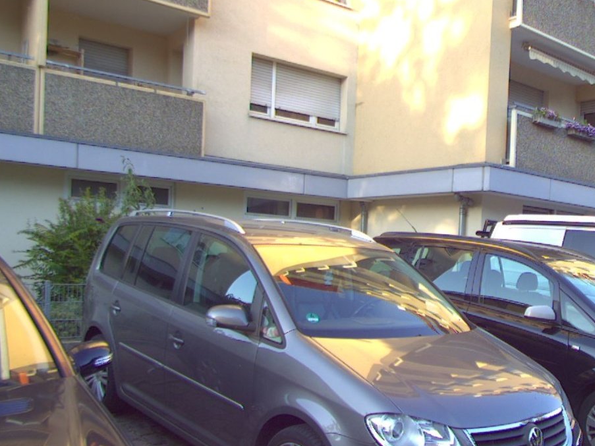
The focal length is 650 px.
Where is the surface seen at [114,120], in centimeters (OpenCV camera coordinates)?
(-318, -172, 1221)

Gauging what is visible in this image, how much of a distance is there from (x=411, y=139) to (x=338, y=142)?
1.97 metres

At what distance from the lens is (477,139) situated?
1224 centimetres

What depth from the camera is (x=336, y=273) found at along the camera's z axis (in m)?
4.45

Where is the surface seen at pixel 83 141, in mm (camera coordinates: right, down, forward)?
(-3532, -1289, 11629)

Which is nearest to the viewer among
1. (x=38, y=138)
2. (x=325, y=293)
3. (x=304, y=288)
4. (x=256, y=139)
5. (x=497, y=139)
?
(x=304, y=288)

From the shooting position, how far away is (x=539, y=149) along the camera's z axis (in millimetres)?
12450

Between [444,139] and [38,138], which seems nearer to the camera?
[38,138]

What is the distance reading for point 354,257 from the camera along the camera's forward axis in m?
4.48

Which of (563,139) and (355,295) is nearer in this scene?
(355,295)

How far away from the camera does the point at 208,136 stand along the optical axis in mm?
13486

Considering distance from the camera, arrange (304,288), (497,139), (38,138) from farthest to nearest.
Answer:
(497,139), (38,138), (304,288)

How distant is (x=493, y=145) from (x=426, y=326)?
9035 millimetres

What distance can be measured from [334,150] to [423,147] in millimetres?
2358

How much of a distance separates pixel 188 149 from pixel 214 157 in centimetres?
53

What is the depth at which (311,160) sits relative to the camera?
14718mm

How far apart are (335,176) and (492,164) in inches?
156

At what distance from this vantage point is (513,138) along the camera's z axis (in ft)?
39.6

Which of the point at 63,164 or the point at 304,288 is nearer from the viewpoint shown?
the point at 304,288

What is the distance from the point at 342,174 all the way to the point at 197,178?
10.9 ft

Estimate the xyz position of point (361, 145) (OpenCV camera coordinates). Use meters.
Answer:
(1.50, -1.69, 15.09)

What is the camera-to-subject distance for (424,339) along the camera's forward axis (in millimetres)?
3613

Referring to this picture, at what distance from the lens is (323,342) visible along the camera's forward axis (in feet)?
10.9
